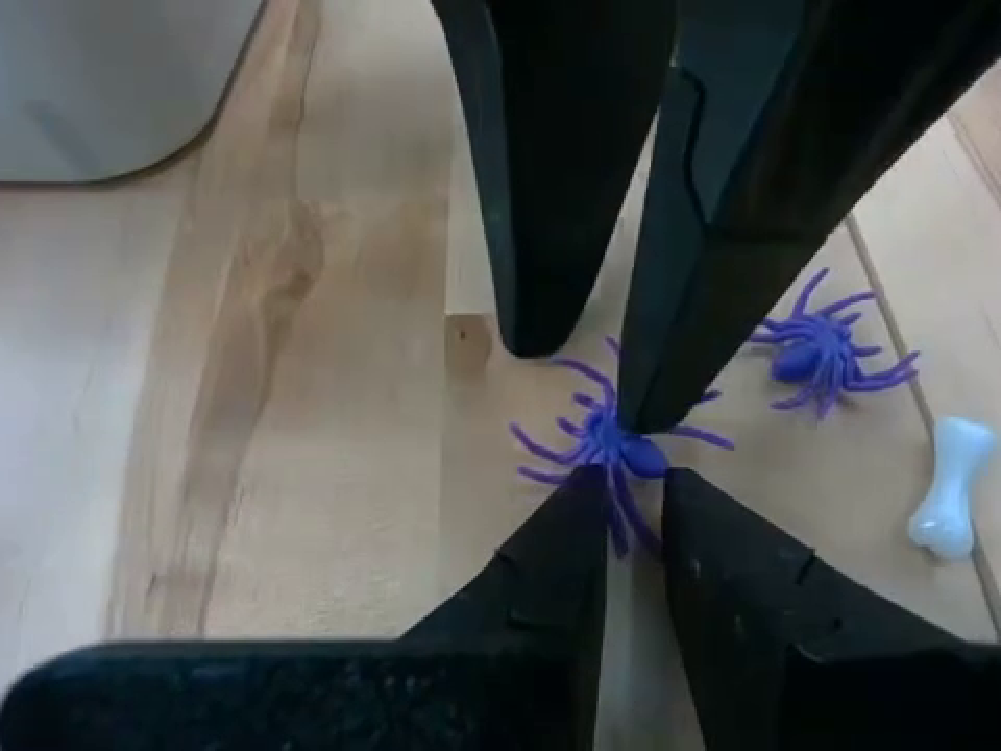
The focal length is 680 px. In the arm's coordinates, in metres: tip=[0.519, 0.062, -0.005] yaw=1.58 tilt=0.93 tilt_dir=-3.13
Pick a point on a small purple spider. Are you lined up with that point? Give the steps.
Small purple spider: at (605, 443)
Where the gripper would land if it went straight down: (635, 503)
Offset right in the image ≈ -0.005 m
Offset up in the image ≈ 0.011 m
Image right, in the arm's axes = (cos(yaw), sin(yaw)) = (cos(1.58), sin(1.58)) = (-0.009, 1.000)
Image up, in the arm's axes = (-sin(yaw), cos(yaw)) = (-1.000, -0.009)
Move = offset right * image right + offset up * image up = -0.005 * (-0.009, 1.000) + 0.011 * (-1.000, -0.009) = (-0.011, -0.005) m
Target = tip + move = (0.519, 0.062) + (-0.011, -0.005) = (0.508, 0.057) m
Distance to move = sqrt((-0.011)^2 + (-0.005)^2) = 0.012 m
Lined up (within 0.02 m)? 0.012 < 0.02, so yes
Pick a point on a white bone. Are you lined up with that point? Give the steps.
White bone: at (951, 485)
Where the gripper would land if it went straight down: (635, 503)
Offset right in the image ≈ 0.052 m
Offset up in the image ≈ 0.003 m
Image right, in the arm's axes = (cos(yaw), sin(yaw)) = (cos(1.58), sin(1.58)) = (-0.009, 1.000)
Image up, in the arm's axes = (-sin(yaw), cos(yaw)) = (-1.000, -0.009)
Move = offset right * image right + offset up * image up = 0.052 * (-0.009, 1.000) + 0.003 * (-1.000, -0.009) = (-0.003, 0.052) m
Target = tip + move = (0.519, 0.062) + (-0.003, 0.052) = (0.516, 0.114) m
Distance to move = sqrt((-0.003)^2 + 0.052^2) = 0.052 m
Lined up (within 0.02 m)? 0.052 >= 0.02, so no
